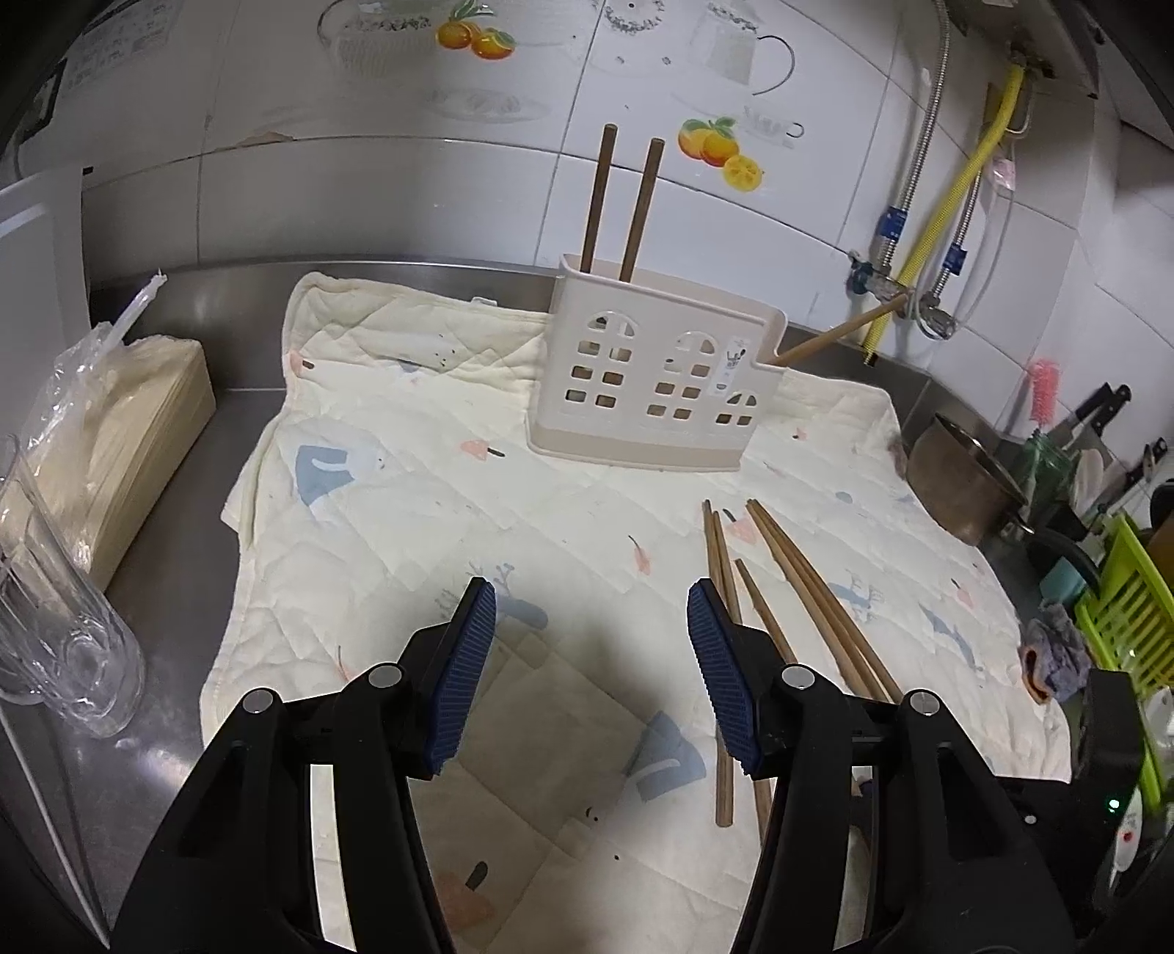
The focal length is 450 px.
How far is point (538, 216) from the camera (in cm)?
34.5
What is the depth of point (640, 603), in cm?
25.6
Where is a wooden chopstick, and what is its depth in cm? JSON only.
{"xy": [605, 147], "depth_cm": 19.1}
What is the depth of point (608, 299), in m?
0.273
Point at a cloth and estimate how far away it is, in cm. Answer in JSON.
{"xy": [393, 481], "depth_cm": 27.8}
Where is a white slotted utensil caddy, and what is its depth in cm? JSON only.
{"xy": [658, 372], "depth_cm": 31.2}
